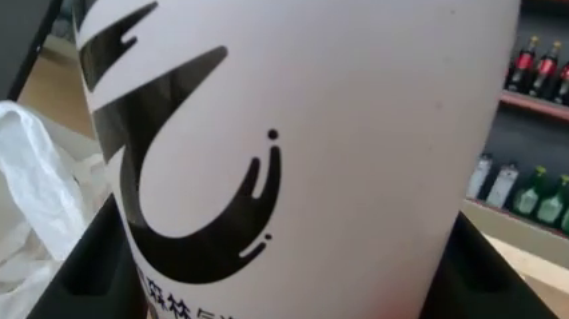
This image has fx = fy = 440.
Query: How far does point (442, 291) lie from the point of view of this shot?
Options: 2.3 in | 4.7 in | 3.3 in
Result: 3.3 in
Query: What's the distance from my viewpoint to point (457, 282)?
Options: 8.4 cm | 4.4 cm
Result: 8.4 cm
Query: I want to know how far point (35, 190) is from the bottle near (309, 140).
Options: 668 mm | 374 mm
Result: 374 mm
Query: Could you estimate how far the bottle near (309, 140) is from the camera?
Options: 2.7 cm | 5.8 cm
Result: 5.8 cm
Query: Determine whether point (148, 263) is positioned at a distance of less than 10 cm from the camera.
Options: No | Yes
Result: Yes
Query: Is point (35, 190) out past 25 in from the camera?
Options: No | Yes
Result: No
